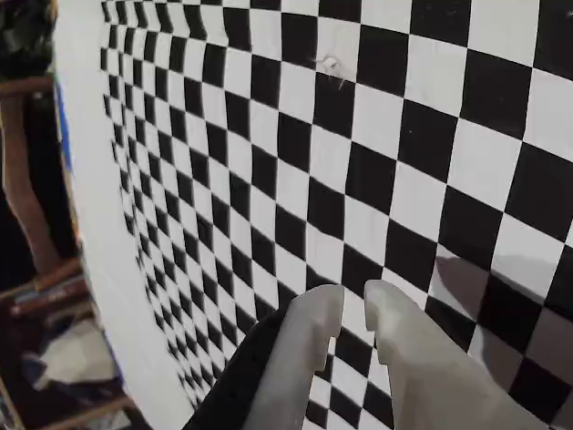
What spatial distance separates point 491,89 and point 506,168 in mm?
21

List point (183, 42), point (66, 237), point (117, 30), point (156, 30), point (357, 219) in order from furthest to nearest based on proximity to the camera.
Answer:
point (66, 237) > point (117, 30) > point (156, 30) > point (183, 42) > point (357, 219)

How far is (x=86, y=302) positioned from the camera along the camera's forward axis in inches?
60.27

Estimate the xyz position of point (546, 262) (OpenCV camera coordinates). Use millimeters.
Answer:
(69, 13, 118)

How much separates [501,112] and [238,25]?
124 mm

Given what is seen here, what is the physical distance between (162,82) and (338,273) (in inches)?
6.22

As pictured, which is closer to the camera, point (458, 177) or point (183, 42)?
point (458, 177)

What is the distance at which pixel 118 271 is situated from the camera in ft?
1.666

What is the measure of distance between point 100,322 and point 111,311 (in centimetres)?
15.0

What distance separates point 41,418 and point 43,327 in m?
0.327

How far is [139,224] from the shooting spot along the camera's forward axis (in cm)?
38.6

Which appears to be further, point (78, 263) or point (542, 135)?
point (78, 263)

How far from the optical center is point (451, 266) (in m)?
0.147

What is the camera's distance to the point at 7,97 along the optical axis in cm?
73.0

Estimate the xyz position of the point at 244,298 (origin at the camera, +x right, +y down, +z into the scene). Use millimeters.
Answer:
(-23, 46, 272)

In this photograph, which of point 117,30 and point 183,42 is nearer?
point 183,42

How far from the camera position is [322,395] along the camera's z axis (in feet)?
0.790

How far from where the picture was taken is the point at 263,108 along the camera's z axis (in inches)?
7.95

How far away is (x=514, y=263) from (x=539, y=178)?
2.7 centimetres

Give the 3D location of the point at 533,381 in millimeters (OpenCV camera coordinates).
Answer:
(75, 52, 130)

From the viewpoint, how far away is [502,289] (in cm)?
13.3

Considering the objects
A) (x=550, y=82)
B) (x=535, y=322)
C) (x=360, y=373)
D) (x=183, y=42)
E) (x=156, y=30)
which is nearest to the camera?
(x=550, y=82)

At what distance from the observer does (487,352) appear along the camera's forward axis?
0.469 ft
